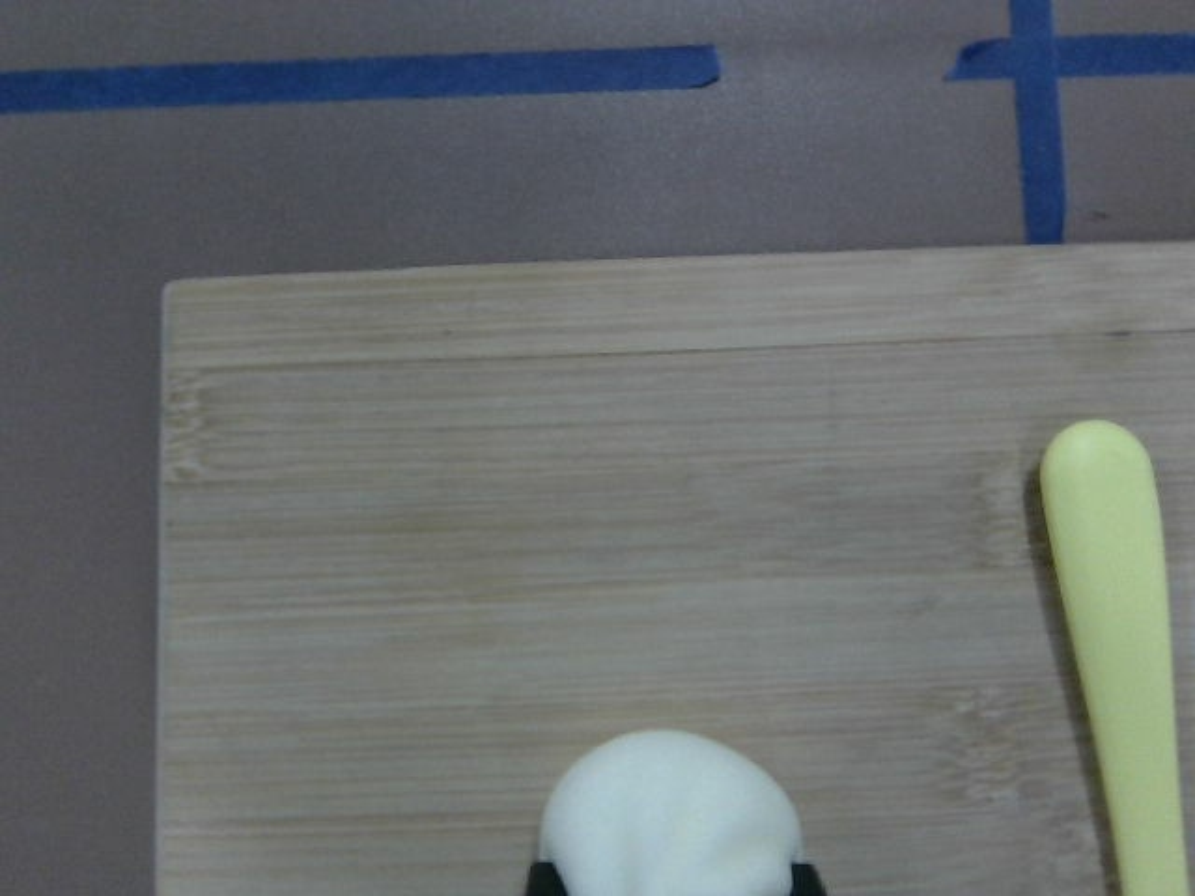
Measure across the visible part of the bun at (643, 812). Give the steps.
Physical size ~ 4.6 cm
Opposite edges: (544, 812), (796, 812)
Apparent size = 796 - 544 = 252 px
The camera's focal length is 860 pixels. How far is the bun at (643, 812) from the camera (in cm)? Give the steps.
Distance = focal length * physical size / apparent size = 860 * 4.6 / 252 = 15.7 cm
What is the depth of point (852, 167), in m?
0.192
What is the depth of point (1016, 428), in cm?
17.0
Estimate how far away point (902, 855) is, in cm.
16.3
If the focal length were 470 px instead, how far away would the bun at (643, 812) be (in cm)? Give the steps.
Distance = focal length * physical size / apparent size = 470 * 4.6 / 252 = 8.6 cm
